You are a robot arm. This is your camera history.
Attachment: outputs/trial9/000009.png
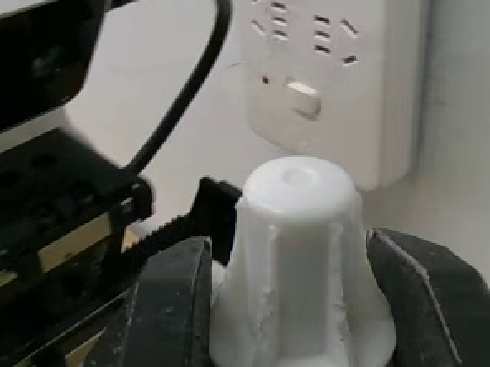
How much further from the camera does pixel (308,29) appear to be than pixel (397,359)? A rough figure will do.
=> Approx. 0.18 m
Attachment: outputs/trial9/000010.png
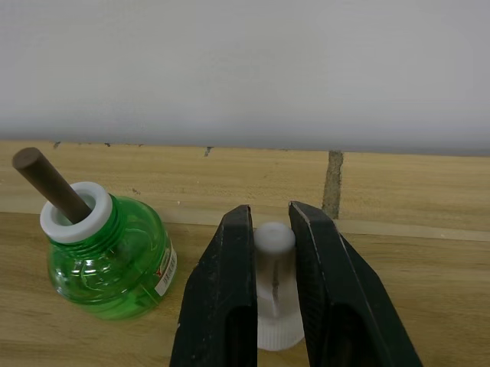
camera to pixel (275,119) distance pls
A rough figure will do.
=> Approx. 0.23 m
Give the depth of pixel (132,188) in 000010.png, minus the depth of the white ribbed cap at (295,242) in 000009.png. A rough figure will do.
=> 0.11 m
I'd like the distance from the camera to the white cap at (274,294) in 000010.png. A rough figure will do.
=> Approx. 0.09 m
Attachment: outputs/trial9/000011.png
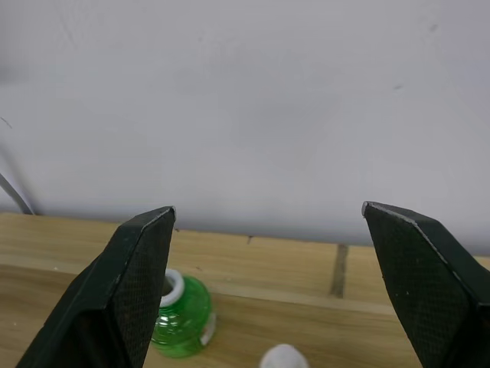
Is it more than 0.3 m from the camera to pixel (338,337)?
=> No
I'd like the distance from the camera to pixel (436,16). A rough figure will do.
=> Approx. 0.14 m
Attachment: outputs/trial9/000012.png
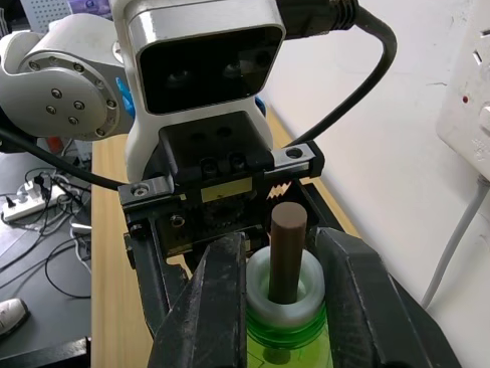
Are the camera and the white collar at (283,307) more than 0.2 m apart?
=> No
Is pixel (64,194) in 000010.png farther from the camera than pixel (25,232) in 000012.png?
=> No
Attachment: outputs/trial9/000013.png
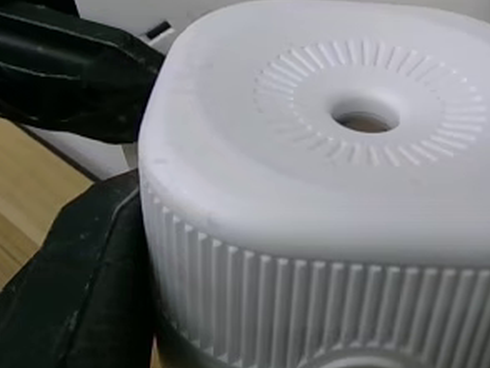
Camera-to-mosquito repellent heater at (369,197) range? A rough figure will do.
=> Approx. 0.07 m
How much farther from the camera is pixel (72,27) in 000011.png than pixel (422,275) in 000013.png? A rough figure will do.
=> 0.12 m
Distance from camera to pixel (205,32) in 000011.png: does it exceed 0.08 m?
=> Yes
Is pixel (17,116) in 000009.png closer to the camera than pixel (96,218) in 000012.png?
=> Yes
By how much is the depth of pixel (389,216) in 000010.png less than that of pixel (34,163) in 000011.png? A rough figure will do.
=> 0.10 m
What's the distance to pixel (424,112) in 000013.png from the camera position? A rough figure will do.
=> Approx. 0.08 m
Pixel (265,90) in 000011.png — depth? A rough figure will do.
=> Approx. 0.18 m
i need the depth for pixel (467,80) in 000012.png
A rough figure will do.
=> Approx. 0.22 m
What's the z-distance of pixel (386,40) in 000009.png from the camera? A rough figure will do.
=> Approx. 0.24 m
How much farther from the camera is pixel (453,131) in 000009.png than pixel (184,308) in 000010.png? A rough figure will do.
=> 0.21 m
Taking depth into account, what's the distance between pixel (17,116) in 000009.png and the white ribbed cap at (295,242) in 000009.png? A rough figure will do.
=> Approx. 0.09 m
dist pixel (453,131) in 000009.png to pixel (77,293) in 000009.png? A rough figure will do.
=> Approx. 0.18 m
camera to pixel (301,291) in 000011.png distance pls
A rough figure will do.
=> Approx. 0.21 m
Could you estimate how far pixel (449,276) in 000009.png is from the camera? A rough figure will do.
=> Approx. 0.08 m
